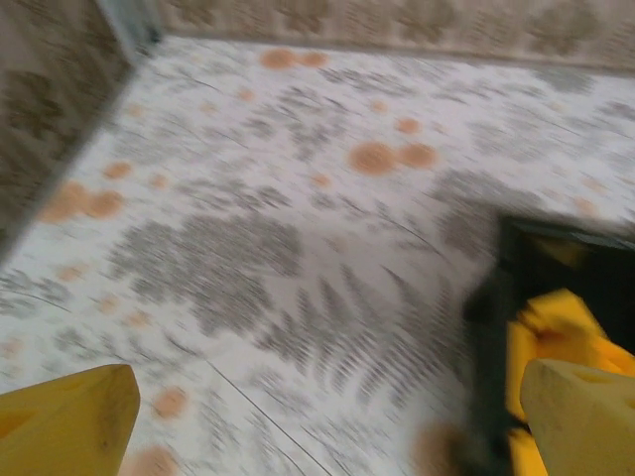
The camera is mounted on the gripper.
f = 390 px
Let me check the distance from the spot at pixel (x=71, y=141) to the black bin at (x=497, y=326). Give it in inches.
18.9
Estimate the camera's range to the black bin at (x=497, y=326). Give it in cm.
18.7
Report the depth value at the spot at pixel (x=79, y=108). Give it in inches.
17.6
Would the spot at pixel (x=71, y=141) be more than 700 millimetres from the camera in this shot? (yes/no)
no
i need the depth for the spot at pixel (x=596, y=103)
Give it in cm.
37.4
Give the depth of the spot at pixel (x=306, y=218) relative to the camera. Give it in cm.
32.1
